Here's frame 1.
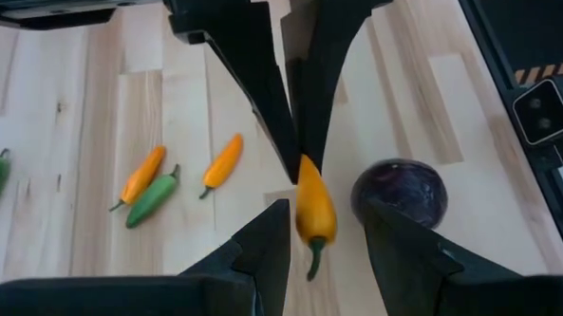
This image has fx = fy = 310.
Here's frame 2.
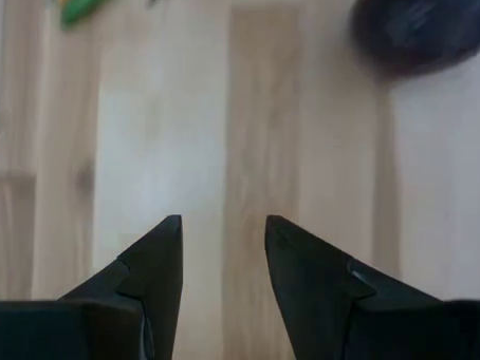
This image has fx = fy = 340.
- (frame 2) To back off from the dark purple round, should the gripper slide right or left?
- left
